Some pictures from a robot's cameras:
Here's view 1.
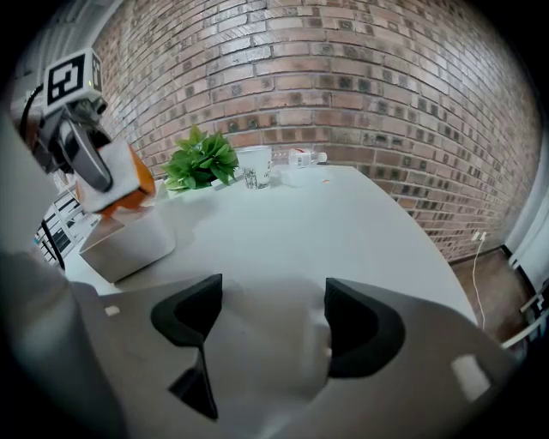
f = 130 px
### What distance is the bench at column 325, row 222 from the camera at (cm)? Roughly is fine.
It's about 17 centimetres away.

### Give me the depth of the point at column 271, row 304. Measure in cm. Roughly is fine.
I'd estimate 9 centimetres.

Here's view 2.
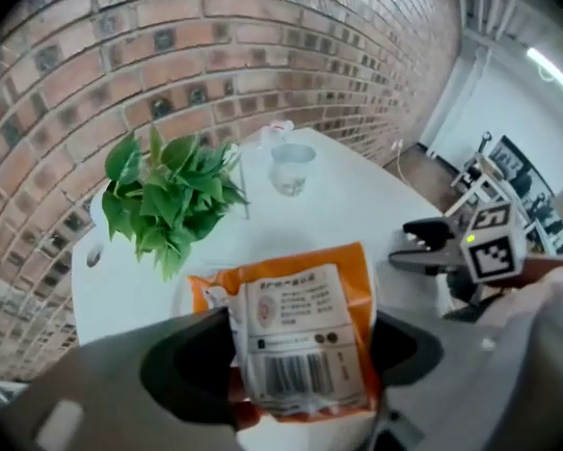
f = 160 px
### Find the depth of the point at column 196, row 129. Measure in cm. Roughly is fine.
28 centimetres, roughly.

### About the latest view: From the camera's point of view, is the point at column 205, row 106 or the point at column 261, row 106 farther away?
That's the point at column 261, row 106.

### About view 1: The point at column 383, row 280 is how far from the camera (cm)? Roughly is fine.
9 centimetres, roughly.

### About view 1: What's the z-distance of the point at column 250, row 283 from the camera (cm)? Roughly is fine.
Depth: 11 centimetres.

